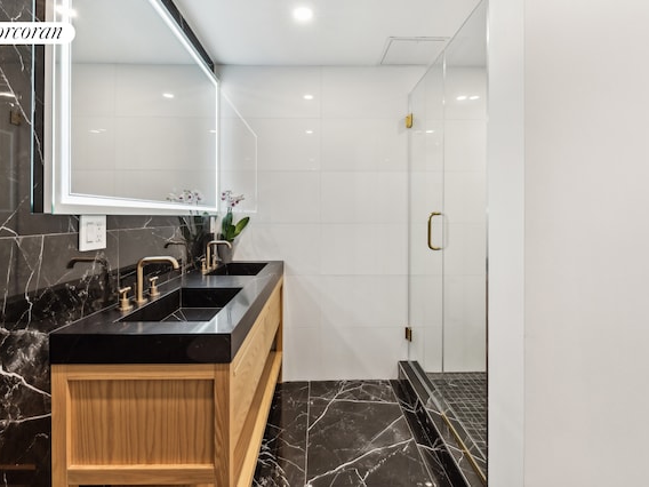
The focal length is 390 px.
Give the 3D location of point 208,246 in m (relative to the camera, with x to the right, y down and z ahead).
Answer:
(-0.75, 0.02, 2.46)

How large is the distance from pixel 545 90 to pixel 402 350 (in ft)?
7.48

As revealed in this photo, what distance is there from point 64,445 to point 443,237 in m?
1.96

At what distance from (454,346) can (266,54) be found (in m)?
2.28

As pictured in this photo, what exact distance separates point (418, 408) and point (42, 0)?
2616 mm

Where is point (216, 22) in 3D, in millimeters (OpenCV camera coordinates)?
(-649, -1327, 2303)

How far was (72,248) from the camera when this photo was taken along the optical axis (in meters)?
1.27

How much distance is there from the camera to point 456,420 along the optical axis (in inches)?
77.8

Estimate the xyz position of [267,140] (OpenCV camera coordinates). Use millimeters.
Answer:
(-427, -778, 2894)

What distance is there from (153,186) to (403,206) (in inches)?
70.6

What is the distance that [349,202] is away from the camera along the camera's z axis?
2.93 metres

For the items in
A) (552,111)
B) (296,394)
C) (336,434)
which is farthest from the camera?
(296,394)

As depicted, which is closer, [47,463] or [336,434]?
[47,463]

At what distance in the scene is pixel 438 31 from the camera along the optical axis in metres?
2.44

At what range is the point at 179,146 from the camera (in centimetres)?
215

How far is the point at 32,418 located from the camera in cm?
106

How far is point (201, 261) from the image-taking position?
8.31ft

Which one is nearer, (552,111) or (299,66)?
(552,111)

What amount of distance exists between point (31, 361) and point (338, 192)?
2201 millimetres

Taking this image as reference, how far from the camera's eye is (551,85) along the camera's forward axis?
103 centimetres

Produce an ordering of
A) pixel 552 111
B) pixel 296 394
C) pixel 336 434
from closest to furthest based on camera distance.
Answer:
pixel 552 111
pixel 336 434
pixel 296 394

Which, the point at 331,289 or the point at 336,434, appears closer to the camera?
the point at 336,434

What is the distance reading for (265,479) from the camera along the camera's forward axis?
1.85 meters
